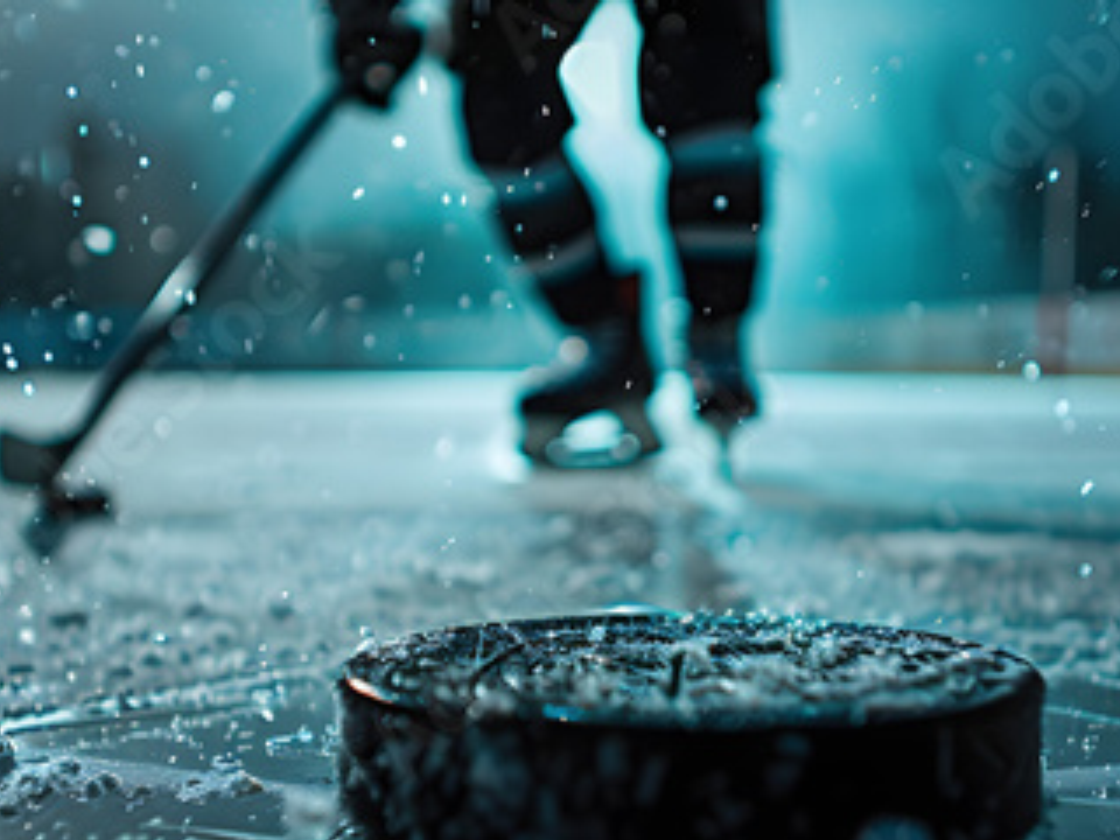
Operator: How far does pixel (712, 799) lie from the point of view of this shot?
Robot: It's about 246 mm away.
Operator: At what distance from the camera does pixel (922, 747) appear?
Robot: The camera is 249 mm from pixel (922, 747).
Operator: How far back from the lens is the hockey puck at (687, 750)?
Robot: The depth is 245 mm.
Operator: Estimate depth: pixel (810, 729).
Robot: I'd estimate 246 mm.
Operator: How far away does pixel (820, 803) sit from the point where this was shot?
Robot: It's roughly 246 mm from the lens.
Operator: Estimate, in the real 3D scene, the distance from the hockey puck at (687, 750) to pixel (712, 799).
Robot: It's about 6 mm.
